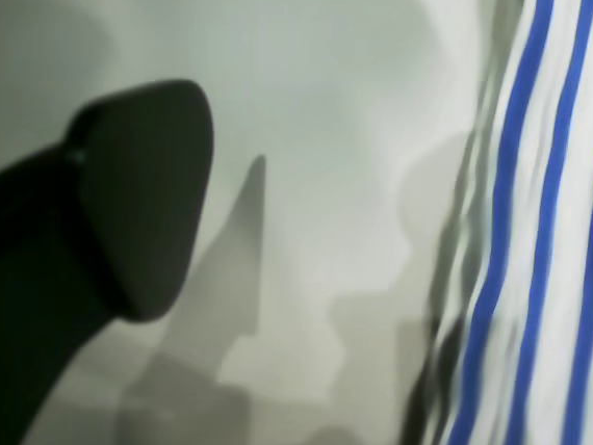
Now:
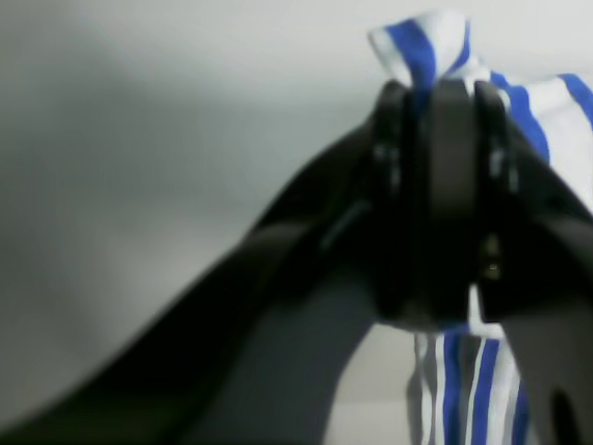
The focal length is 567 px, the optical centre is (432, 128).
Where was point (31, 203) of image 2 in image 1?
out of view
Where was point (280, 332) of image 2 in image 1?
on the gripper
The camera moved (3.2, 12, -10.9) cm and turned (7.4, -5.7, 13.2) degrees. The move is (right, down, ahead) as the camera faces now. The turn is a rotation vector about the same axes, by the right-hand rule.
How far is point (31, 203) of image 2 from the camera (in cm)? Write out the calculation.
Same point in image 1: out of view, so can't triangulate
Estimated depth ≈ 24.3 cm
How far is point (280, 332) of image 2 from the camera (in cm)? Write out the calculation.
Same point in image 1: it moves with the camera, so can't triangulate
Estimated depth ≈ 6.6 cm
